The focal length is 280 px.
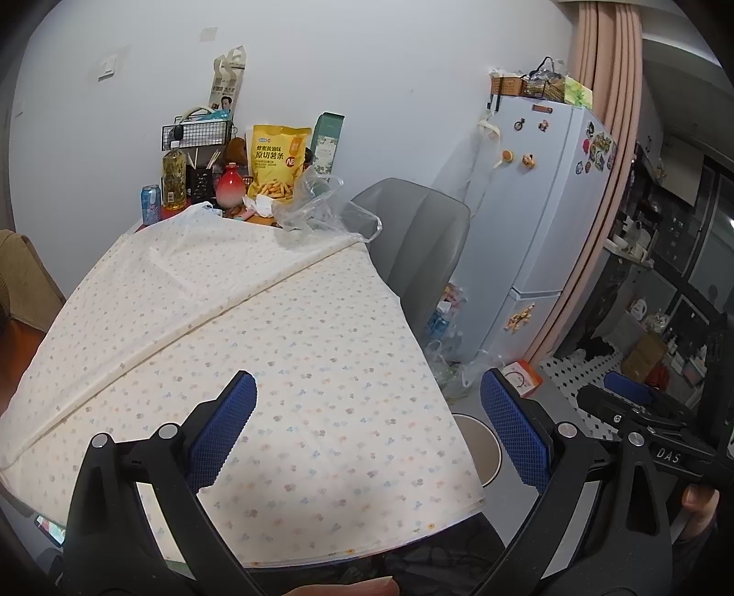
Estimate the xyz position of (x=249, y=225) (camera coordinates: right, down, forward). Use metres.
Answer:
(-0.293, -0.171, 0.649)

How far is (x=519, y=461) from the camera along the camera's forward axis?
0.07 metres

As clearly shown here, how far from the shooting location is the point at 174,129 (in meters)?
0.68

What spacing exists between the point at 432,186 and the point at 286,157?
0.75 m

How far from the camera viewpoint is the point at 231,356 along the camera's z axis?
35.1 centimetres

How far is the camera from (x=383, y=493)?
0.24 meters

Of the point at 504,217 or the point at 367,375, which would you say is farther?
the point at 504,217

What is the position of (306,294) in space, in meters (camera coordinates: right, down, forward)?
(-0.111, 0.001, 0.512)

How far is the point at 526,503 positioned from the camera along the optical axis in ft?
2.69

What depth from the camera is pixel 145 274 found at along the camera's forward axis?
439 mm

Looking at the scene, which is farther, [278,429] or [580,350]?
[580,350]

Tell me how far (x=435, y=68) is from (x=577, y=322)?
1.76 m

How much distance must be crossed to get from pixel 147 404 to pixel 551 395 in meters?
1.87

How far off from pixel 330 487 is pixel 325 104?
1188mm

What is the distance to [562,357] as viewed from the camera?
1711mm

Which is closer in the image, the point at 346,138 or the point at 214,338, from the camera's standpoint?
the point at 214,338

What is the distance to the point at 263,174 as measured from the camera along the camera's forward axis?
831mm
